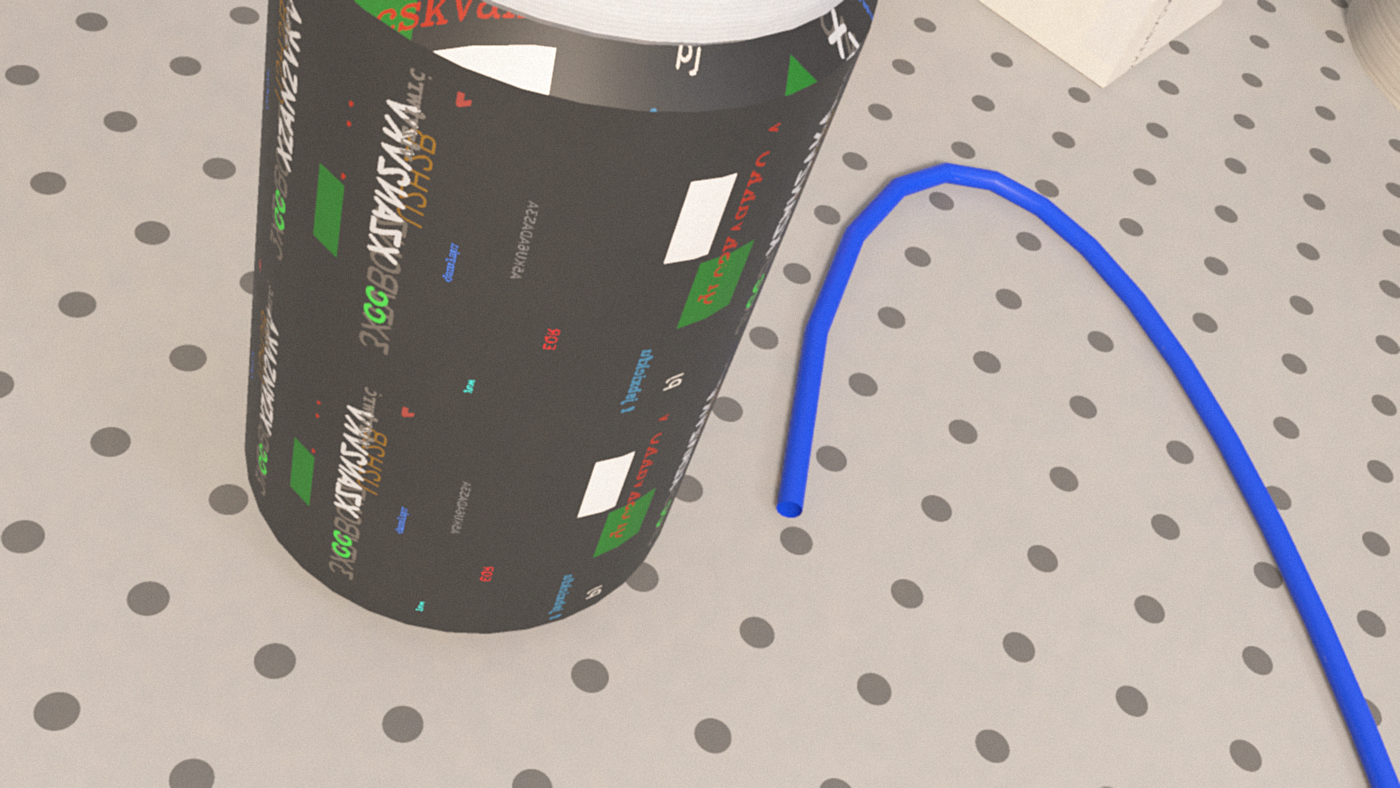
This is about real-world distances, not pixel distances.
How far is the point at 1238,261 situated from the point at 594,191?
0.246 metres

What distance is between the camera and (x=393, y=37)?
160 mm

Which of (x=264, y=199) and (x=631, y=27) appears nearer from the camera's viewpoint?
(x=631, y=27)

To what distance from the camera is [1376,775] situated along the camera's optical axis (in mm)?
271

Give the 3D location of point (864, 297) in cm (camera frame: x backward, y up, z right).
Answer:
(-32.4, 2.1, 3.6)

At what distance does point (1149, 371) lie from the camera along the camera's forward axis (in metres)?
0.333

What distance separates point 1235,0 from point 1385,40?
4.4cm

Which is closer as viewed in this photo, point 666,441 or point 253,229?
point 666,441

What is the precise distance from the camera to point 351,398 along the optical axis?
20.3cm

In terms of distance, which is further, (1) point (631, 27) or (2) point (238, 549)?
(2) point (238, 549)

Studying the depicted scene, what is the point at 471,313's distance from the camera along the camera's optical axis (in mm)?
184

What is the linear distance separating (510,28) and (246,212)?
0.152m

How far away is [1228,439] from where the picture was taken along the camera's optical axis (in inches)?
12.54

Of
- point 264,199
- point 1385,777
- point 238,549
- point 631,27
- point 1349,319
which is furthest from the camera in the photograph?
point 1349,319

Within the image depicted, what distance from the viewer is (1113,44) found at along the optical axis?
39.3 centimetres

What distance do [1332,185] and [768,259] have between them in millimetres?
257

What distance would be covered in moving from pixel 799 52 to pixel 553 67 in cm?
3.0

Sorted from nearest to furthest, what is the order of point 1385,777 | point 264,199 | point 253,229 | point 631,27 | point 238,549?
1. point 631,27
2. point 264,199
3. point 238,549
4. point 1385,777
5. point 253,229

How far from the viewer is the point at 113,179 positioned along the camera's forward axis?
0.290 metres

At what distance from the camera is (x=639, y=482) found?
223 millimetres

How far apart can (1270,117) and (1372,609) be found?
6.52 inches

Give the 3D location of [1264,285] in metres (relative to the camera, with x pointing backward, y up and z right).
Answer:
(-0.364, 0.026, 0.137)

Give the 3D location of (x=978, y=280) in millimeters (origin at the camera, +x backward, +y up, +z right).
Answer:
(-338, 26, 63)
